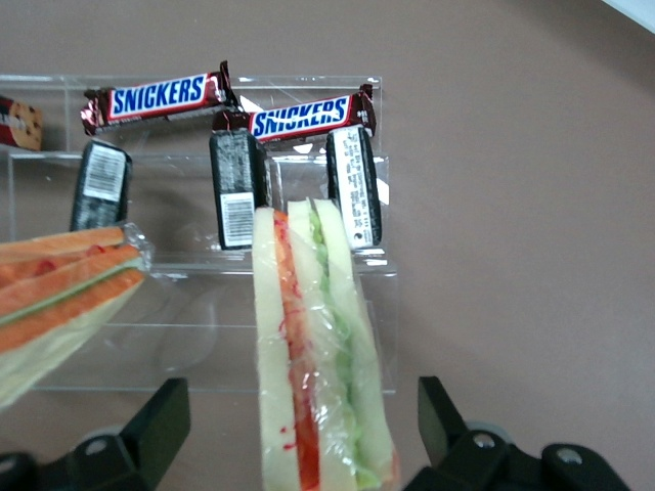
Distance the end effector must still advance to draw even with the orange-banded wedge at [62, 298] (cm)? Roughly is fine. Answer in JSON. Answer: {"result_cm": 4}
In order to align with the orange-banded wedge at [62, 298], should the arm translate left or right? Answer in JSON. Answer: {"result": "left"}
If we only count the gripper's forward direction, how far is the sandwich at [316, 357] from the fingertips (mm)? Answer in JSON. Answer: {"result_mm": 9}
